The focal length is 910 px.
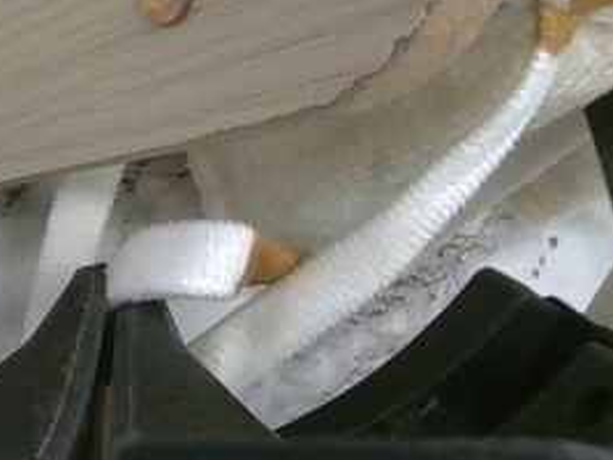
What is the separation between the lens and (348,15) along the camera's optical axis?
0.354ft

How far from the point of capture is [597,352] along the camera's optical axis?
0.160 metres

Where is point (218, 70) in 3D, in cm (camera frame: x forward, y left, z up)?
(12.3, 1.2, 2.2)

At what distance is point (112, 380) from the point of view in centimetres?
9.6

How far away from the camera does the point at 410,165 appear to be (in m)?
0.145

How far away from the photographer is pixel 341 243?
5.54 inches

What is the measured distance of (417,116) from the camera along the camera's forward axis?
144 millimetres

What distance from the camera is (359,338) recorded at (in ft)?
1.002

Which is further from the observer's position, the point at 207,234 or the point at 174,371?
the point at 207,234

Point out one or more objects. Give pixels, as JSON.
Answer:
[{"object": "white fabric tie tape", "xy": [179, 264]}]

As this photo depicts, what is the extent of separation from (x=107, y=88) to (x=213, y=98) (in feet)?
0.084

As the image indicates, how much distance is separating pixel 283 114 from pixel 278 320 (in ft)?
0.118

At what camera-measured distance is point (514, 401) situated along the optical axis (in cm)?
18.5

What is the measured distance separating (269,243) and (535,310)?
6.9 centimetres

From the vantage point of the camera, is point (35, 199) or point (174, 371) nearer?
point (174, 371)

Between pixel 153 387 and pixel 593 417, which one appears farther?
pixel 593 417

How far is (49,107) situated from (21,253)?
7.2 cm

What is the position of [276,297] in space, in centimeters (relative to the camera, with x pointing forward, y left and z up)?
(13.9, 0.5, -1.0)
